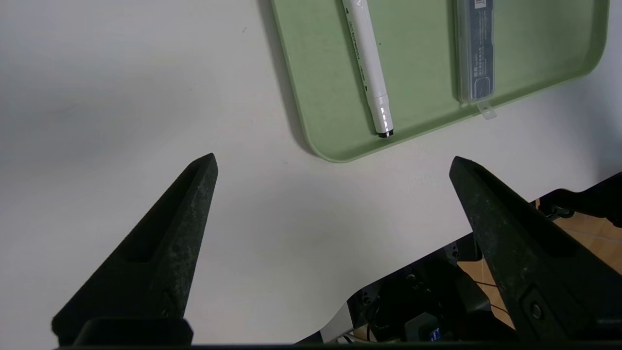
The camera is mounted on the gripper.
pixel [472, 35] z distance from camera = 280 millimeters.
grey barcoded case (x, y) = [475, 54]
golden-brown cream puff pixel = Not found.
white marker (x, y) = [366, 72]
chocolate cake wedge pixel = Not in view.
